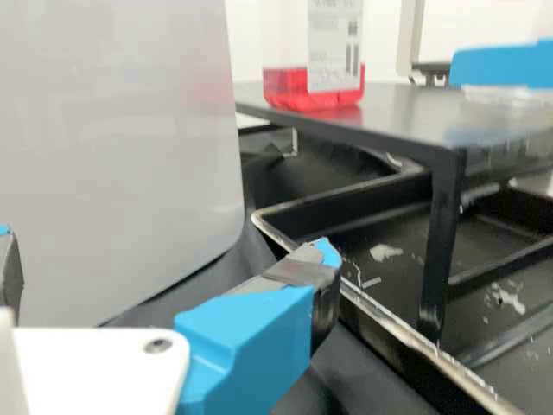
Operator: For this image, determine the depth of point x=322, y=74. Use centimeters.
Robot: 30.9cm
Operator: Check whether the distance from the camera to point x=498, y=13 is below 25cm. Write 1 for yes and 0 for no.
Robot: 0
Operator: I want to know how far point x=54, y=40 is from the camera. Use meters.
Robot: 0.225m
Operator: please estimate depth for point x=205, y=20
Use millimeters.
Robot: 304mm
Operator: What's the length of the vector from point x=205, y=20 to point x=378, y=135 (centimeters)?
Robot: 17.4cm
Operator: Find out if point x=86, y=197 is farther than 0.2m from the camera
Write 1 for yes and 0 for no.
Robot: 1
